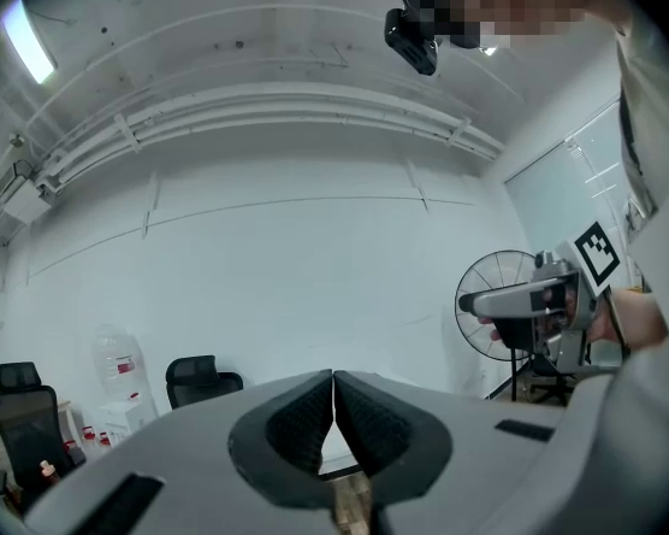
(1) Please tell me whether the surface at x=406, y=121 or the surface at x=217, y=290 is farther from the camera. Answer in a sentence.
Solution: Of the two, the surface at x=406, y=121 and the surface at x=217, y=290, the farther is the surface at x=406, y=121.
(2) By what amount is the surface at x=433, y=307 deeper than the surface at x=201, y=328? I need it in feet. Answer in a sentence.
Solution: How much farther the surface at x=433, y=307 is than the surface at x=201, y=328 from the camera: 1.1 ft.
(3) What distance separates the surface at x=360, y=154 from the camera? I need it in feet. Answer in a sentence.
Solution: In this image, the depth of the surface at x=360, y=154 is roughly 5.2 ft.
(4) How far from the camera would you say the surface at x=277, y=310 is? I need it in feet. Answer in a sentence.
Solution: In camera coordinates, the surface at x=277, y=310 has a depth of 3.6 ft.
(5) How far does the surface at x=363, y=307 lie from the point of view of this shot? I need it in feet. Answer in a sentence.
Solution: The estimated depth of the surface at x=363, y=307 from the camera is 4.0 ft.
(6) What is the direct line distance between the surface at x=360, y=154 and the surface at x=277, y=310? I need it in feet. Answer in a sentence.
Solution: Going straight from the surface at x=360, y=154 to the surface at x=277, y=310 covers 5.2 ft.
